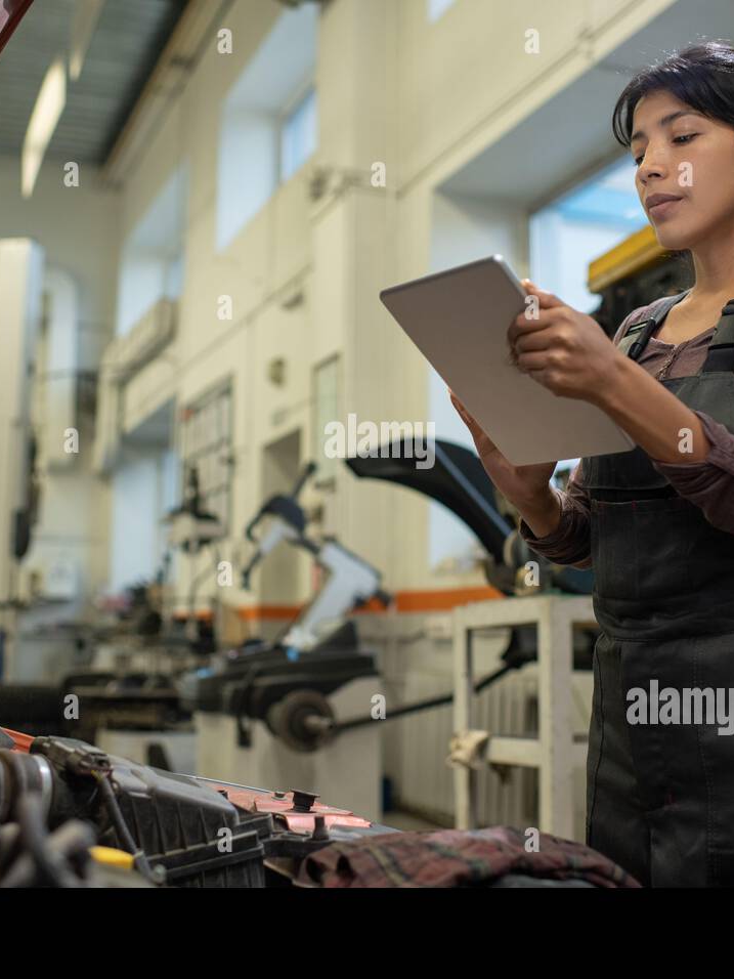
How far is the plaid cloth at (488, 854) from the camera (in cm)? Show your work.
Opposite edges: (295, 875), (629, 875)
Physical size ~ 23.4 cm
Size in the image = 629 - 295 = 334 px
Focal length ~ 1100 px
Depth = focal length * physical size / size in the image = 1100 * 23.4 / 334 = 77.1 cm
